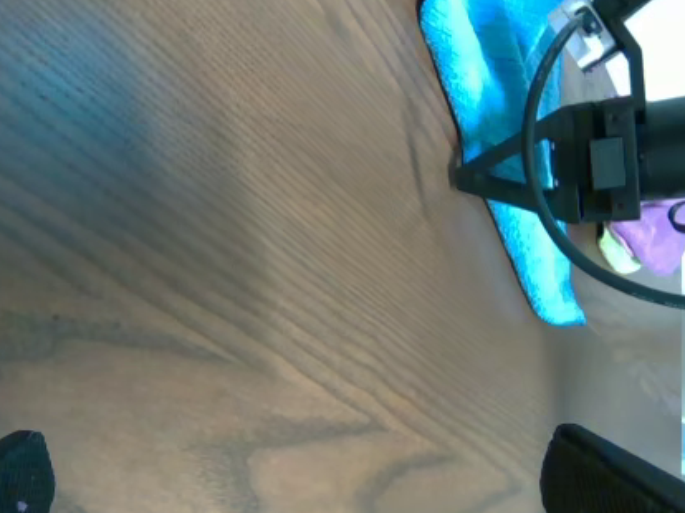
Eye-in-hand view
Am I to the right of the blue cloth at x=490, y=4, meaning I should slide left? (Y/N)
N
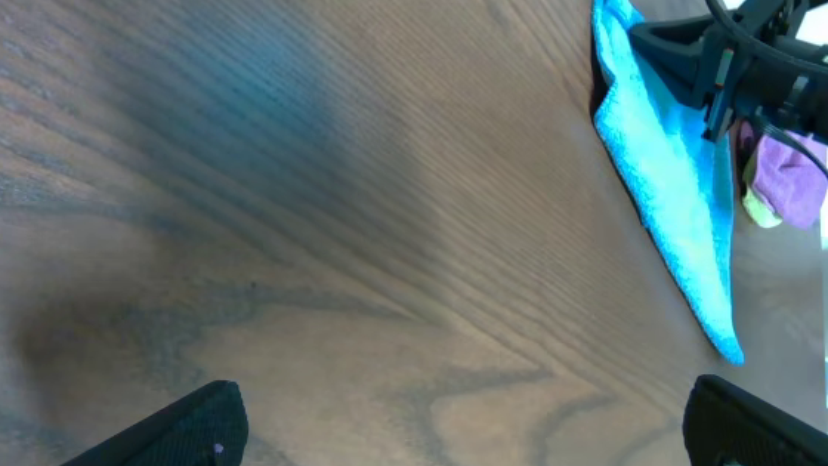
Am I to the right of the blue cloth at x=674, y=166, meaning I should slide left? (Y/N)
N
